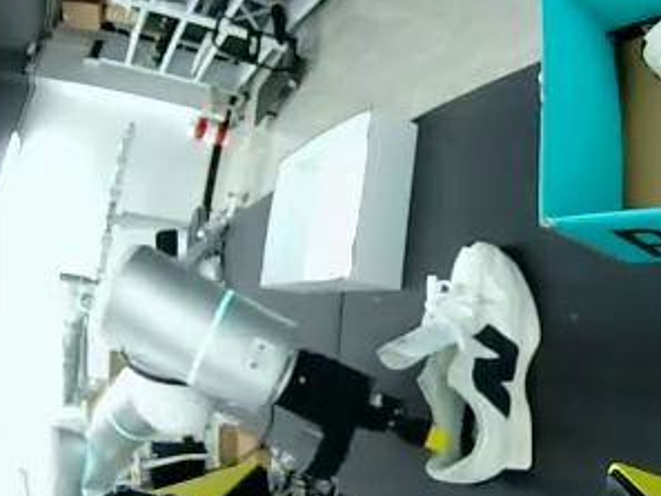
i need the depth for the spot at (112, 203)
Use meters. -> 3.961
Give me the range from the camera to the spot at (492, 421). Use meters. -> 0.455
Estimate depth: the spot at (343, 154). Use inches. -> 38.0
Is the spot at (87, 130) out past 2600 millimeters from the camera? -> Yep
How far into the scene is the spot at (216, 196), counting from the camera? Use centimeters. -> 510.4
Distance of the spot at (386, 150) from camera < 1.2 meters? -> Yep
